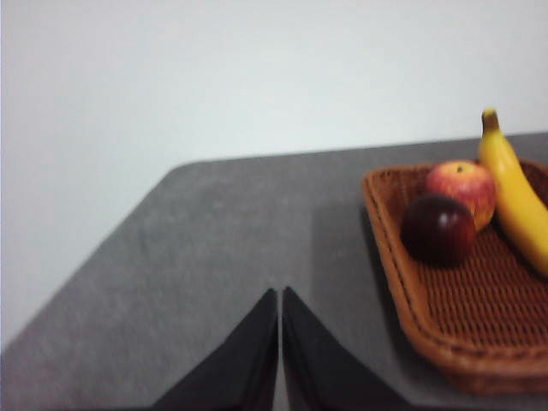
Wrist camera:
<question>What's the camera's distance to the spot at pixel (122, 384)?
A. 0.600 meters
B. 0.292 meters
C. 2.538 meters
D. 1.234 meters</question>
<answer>B</answer>
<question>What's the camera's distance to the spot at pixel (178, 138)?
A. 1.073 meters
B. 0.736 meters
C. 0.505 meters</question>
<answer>B</answer>
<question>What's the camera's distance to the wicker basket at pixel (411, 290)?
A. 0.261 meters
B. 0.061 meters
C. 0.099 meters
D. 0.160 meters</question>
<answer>A</answer>
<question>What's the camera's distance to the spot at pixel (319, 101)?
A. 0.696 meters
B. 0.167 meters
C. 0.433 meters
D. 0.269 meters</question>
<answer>A</answer>
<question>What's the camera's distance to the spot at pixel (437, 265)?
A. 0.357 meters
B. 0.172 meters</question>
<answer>A</answer>
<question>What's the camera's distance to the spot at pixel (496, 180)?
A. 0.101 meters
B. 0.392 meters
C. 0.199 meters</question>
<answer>B</answer>
